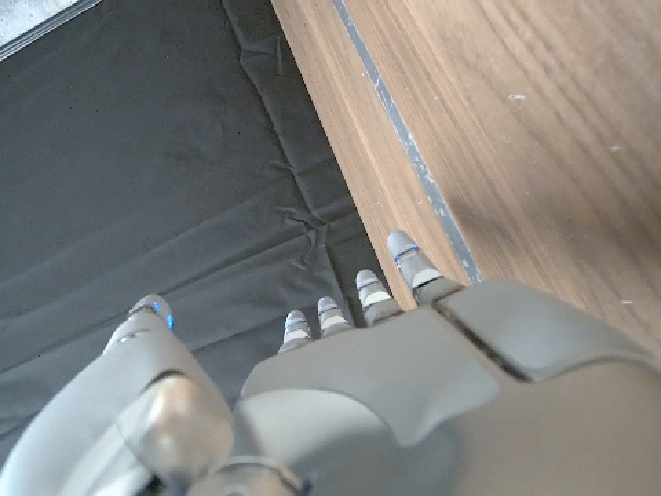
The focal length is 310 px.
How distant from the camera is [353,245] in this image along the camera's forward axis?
0.495 metres

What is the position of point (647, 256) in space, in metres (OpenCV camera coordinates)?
(0.104, 0.003, 0.117)

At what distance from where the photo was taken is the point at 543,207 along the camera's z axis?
151 mm

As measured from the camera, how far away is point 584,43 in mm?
111

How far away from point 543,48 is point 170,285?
1.696 ft

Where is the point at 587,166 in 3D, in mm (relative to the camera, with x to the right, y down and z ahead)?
(92, -27, 125)

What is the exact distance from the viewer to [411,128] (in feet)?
0.803

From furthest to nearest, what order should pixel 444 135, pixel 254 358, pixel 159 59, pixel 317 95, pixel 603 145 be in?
pixel 159 59 → pixel 317 95 → pixel 254 358 → pixel 444 135 → pixel 603 145

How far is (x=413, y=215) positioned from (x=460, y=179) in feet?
0.311

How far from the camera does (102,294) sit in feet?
1.594

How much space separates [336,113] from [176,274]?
34.8 cm

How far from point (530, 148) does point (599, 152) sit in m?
0.028

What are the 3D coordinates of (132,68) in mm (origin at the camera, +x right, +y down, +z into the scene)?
(-440, -367, 638)

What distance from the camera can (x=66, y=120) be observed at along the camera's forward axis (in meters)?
0.606

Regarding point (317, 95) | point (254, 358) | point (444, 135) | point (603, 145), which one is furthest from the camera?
point (317, 95)

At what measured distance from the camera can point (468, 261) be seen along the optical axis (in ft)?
0.761

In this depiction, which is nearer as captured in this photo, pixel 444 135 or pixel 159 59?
pixel 444 135

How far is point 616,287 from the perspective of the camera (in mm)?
132

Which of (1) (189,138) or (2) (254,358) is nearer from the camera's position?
(2) (254,358)

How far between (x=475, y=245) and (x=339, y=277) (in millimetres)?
279

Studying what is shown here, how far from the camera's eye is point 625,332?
0.135 meters

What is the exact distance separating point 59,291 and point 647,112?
27.67 inches
